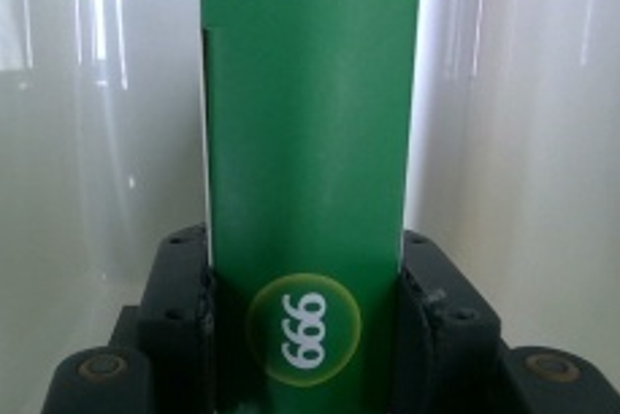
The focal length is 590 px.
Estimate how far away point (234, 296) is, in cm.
8.8
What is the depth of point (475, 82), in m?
0.224
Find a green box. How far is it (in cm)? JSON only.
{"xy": [307, 36], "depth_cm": 7.7}
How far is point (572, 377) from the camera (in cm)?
7.2
